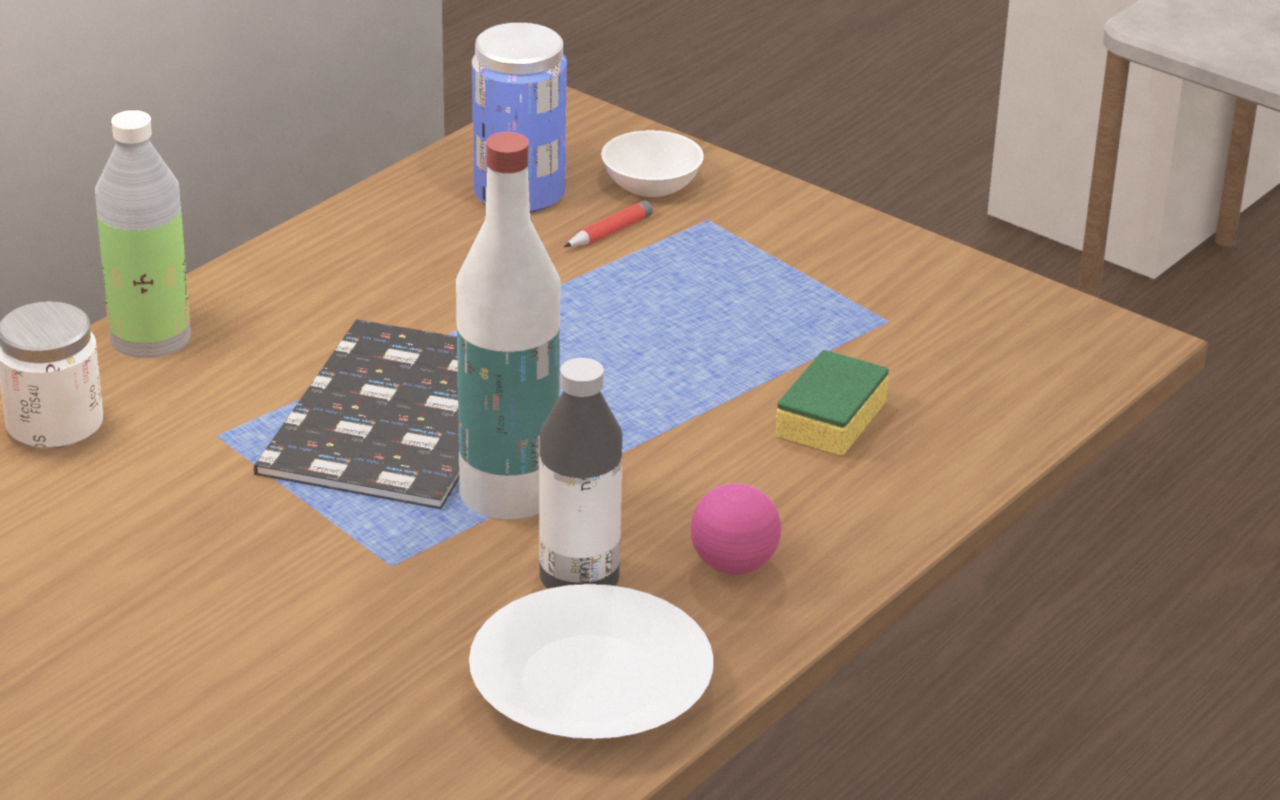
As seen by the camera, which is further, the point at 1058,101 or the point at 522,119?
the point at 1058,101

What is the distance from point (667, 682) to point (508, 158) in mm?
383

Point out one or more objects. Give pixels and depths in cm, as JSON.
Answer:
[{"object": "jar", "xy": [522, 104], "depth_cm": 243.9}, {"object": "bottle", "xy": [142, 245], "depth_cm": 223.8}]

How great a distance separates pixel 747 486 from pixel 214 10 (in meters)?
0.790

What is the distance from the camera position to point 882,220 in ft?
8.234

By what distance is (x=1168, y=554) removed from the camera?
10.588 ft

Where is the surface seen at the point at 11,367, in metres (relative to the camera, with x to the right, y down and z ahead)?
(-0.479, -0.025, 2.144)

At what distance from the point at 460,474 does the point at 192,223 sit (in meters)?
0.607

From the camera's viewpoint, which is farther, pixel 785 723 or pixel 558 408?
pixel 785 723

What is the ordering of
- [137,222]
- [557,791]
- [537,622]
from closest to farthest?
[557,791]
[537,622]
[137,222]

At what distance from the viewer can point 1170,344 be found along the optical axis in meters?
2.347

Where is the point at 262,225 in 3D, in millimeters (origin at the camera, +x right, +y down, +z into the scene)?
(-363, -168, 2703)

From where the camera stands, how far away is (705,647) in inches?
77.34

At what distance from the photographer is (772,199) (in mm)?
2537

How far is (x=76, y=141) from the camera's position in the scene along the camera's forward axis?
2464 mm

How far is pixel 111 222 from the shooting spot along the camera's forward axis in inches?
87.84

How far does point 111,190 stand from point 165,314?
117 mm

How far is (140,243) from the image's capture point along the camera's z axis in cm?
223.7
